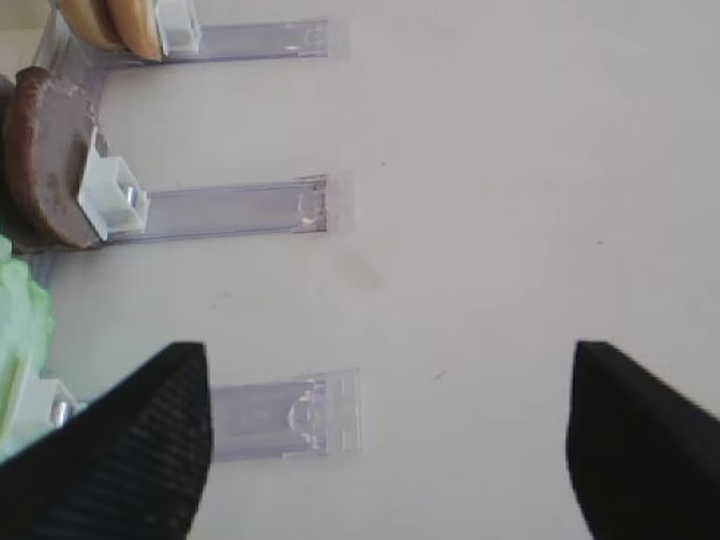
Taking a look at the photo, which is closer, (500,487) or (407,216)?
(500,487)

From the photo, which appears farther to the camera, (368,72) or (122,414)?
(368,72)

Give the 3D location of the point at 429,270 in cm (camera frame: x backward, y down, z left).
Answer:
(-34.7, 0.0, -3.4)

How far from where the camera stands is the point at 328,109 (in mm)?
412

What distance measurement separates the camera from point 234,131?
0.41 m

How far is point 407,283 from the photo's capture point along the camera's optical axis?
0.34 meters

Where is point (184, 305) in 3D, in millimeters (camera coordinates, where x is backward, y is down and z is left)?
(-341, 17, 82)

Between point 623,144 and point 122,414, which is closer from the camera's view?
point 122,414

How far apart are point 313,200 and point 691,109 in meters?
0.23

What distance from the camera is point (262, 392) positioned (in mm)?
315

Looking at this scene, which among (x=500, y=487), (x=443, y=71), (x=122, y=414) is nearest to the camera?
(x=122, y=414)

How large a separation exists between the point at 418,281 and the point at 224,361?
0.10 m

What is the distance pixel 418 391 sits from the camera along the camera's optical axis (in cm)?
31.1

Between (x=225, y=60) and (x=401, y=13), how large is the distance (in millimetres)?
117

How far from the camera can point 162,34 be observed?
41.4 centimetres

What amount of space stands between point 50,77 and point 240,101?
126mm

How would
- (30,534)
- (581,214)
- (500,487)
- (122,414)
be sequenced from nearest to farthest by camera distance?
(30,534) → (122,414) → (500,487) → (581,214)

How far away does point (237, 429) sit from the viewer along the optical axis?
12.06 inches

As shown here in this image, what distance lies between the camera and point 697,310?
13.01 inches

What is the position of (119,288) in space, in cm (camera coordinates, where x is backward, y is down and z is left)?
(-34.7, 0.8, 11.3)

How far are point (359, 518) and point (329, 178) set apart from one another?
176mm

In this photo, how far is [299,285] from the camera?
0.34m

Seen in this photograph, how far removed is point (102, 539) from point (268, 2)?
44.2 centimetres
